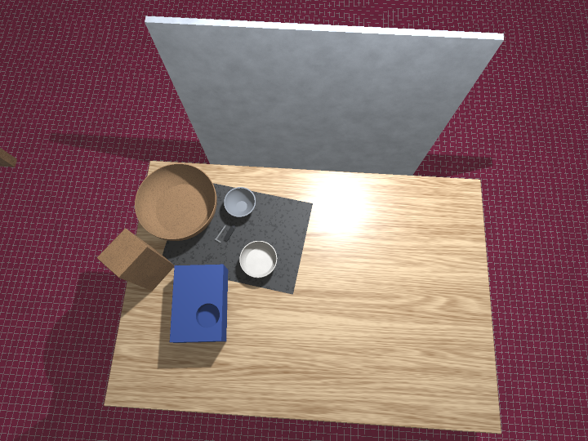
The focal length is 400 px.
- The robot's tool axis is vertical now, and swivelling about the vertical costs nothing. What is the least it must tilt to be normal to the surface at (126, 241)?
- 0°
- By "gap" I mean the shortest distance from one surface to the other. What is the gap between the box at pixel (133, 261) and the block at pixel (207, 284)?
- 2.3 cm
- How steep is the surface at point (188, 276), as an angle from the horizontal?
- 0°
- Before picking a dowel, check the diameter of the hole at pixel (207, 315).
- 5.5 cm
